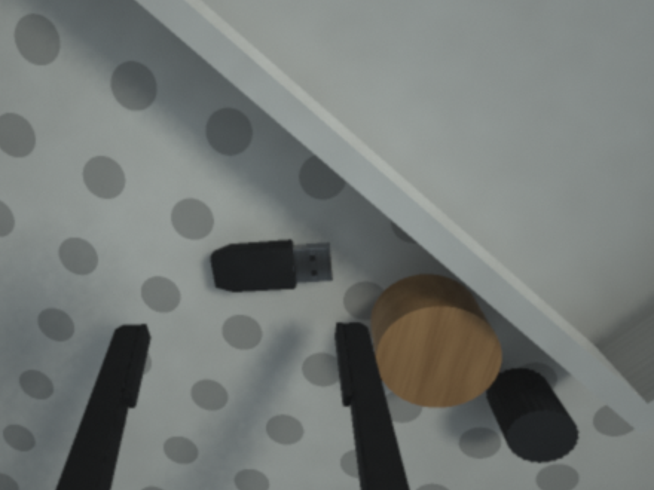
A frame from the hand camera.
depth to pixel (213, 290) ... 15.9 cm
the cap at (531, 416) distance from lens ... 15.2 cm
distant one of pixel (289, 367), the cylinder at (433, 342) ... pixel (289, 367)
